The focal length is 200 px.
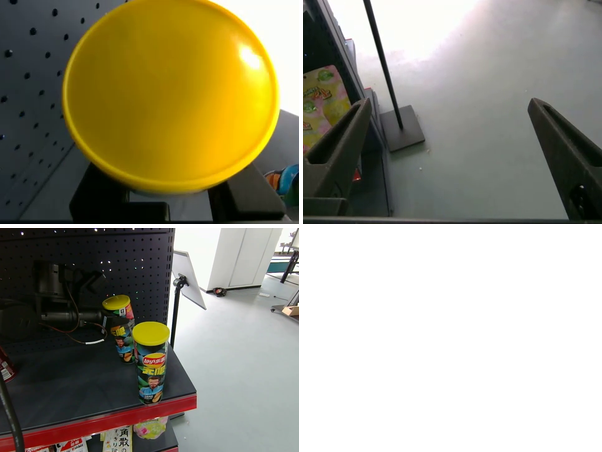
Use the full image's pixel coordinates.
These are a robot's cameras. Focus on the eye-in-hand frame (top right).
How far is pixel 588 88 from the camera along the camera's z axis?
1603 mm

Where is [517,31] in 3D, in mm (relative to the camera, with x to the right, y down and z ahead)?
(610, -756, 1995)

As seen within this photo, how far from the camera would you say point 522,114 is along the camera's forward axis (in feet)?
4.63

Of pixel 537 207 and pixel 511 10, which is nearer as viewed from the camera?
pixel 537 207

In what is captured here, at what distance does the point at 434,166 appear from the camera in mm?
1160

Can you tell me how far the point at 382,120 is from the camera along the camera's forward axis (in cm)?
124.5

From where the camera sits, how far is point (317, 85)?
549 mm

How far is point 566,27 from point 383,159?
206.0 cm

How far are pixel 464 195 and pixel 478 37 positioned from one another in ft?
4.66

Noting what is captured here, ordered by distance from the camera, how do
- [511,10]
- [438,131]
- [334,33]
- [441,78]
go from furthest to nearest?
[511,10]
[441,78]
[438,131]
[334,33]

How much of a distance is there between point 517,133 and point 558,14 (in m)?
1.60

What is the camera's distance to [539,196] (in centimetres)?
111.4

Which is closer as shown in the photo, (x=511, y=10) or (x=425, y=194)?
(x=425, y=194)

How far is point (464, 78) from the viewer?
1593 mm

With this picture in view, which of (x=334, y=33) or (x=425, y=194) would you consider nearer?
(x=334, y=33)

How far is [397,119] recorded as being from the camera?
46.40 inches

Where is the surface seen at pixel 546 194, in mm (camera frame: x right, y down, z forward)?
(491, 437, 1121)

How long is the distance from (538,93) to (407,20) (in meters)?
1.39

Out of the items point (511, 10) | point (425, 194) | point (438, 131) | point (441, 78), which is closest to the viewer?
point (425, 194)

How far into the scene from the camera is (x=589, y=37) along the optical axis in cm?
200.0

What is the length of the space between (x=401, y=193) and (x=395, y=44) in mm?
1258

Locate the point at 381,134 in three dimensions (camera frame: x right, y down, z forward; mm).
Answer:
(-391, 125, 1090)

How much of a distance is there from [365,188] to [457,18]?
1.78 meters
